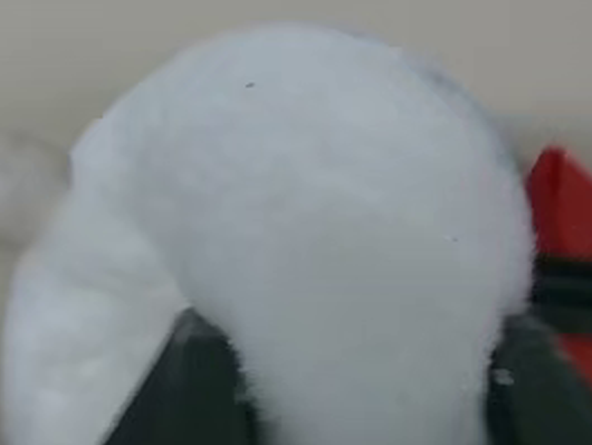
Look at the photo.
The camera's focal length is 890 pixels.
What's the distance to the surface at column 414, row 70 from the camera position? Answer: 0.083 metres, roughly.
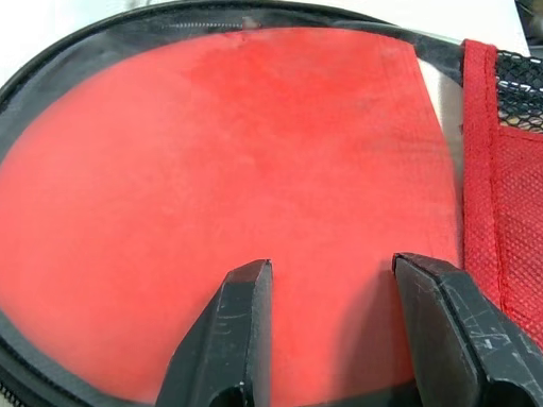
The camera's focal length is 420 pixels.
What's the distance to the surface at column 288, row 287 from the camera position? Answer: 0.103 metres, roughly.
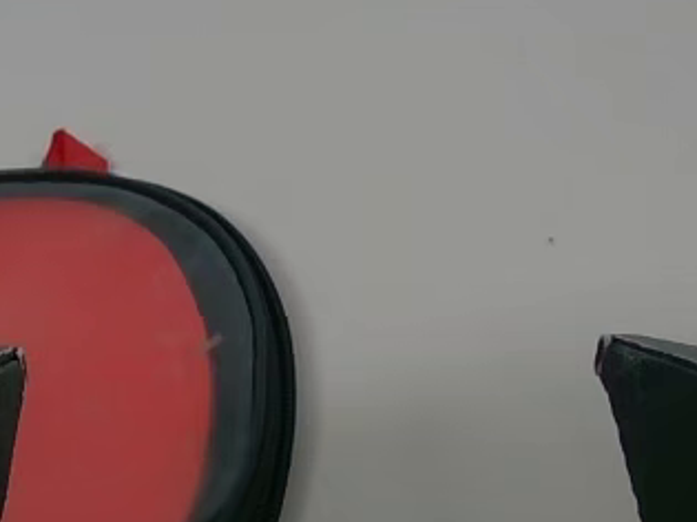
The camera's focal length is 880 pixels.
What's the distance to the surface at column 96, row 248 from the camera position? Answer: 0.215 metres, roughly.
